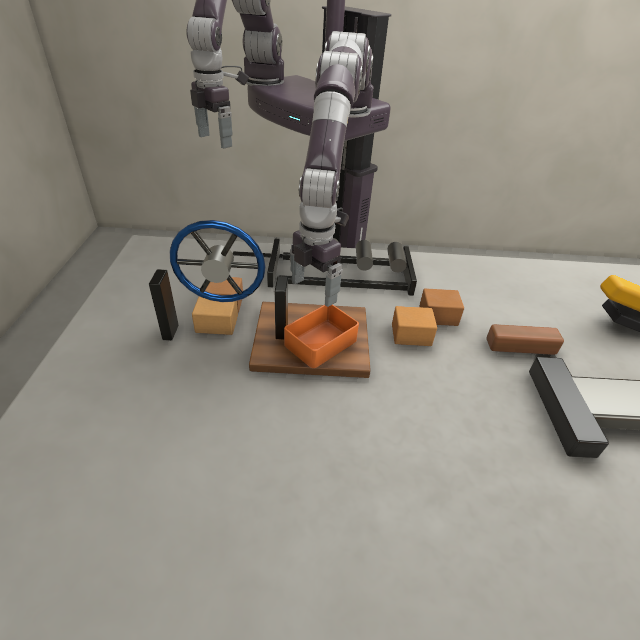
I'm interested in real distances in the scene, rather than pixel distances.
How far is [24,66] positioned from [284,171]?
53.92 inches

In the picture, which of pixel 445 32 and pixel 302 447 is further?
pixel 445 32

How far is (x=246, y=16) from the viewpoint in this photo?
1.245m

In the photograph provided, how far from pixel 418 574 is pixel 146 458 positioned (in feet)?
1.602

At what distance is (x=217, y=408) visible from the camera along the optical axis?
2.843 feet

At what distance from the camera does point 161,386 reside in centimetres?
90.2

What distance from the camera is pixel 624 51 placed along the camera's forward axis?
220.1 centimetres

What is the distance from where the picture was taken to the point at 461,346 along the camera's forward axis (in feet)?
3.417

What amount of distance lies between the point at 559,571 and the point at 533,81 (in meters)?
2.429

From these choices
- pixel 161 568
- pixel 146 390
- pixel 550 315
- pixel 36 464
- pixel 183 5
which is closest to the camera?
pixel 161 568

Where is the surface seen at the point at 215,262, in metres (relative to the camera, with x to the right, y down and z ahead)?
(-0.206, -0.113, 0.864)

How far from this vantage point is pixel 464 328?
1093mm

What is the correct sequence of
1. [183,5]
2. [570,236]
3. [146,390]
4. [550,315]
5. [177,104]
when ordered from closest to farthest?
[146,390] → [550,315] → [183,5] → [177,104] → [570,236]

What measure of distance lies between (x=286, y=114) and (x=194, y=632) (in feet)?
4.037

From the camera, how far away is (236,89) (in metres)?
2.365

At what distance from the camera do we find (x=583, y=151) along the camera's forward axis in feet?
8.269

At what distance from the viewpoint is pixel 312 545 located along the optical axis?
677 mm

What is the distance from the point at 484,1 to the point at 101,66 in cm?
195.6

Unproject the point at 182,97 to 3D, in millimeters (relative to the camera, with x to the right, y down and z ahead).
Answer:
(-752, -1217, 2399)

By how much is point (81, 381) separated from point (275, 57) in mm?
1094

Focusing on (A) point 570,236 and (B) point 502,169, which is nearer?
(B) point 502,169

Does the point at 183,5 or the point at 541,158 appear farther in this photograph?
the point at 541,158

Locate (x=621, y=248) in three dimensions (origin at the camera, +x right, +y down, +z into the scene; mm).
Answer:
(2004, -475, 2916)
